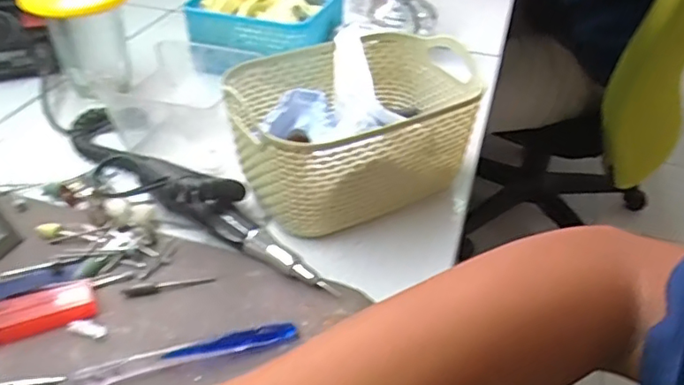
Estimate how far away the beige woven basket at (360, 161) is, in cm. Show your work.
Endpoints: (236, 153), (484, 91)
True size ≈ 18.3 cm
Size in pixels = √((484 - 236)² + (153 - 91)²) = 256 px
Focal length ≈ 570 px
Distance from the camera = focal length · true size / size in pixels = 570 · 18.3 / 256 = 40.7 cm
